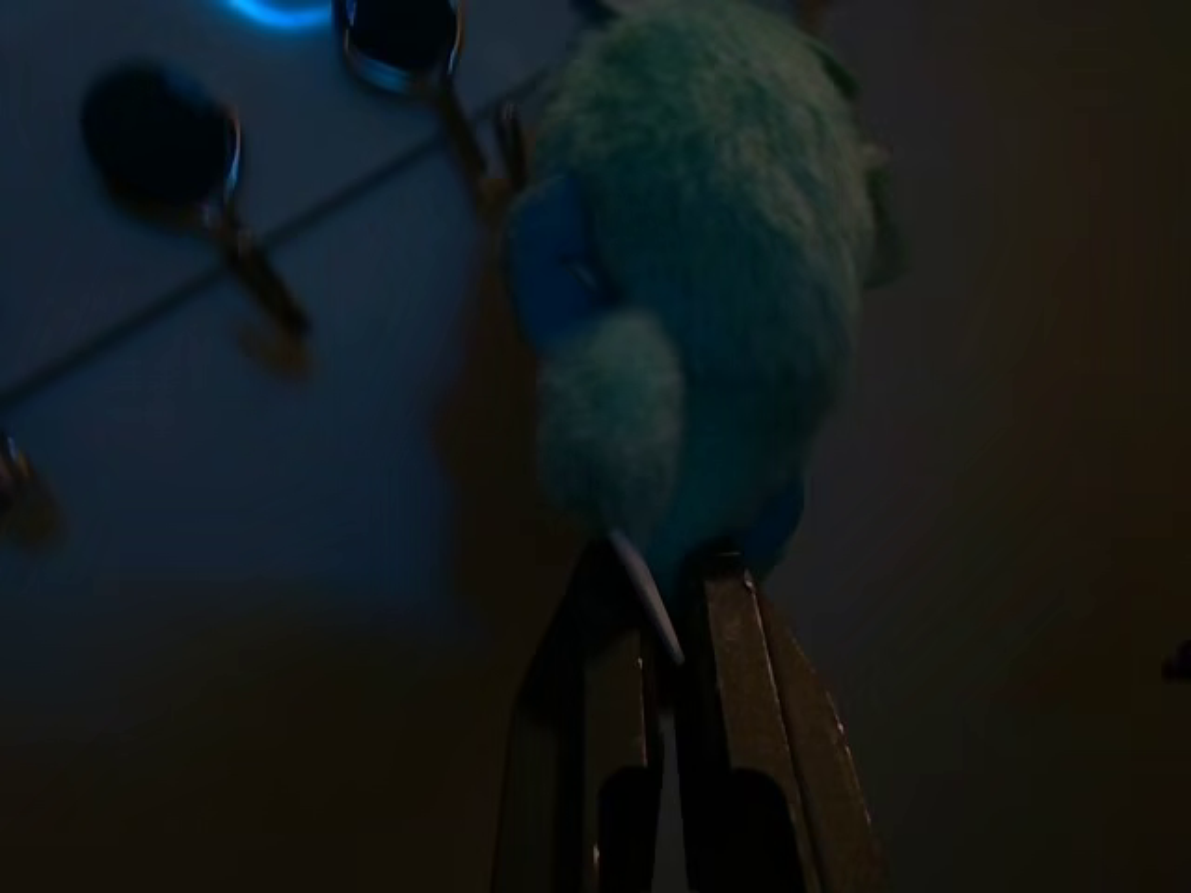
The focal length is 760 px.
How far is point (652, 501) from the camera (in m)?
0.088
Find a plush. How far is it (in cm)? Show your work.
Location: (696, 233)
Opposite edges: (507, 223), (852, 356)
Apparent span = sqrt((852 - 507)^2 + (356 - 223)^2) = 370 px
Real span: about 5.0 cm
Depth = focal length * real span / apparent span = 760 * 5.0 / 370 = 10.3 cm
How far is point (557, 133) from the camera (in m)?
0.104
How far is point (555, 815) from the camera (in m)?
0.068
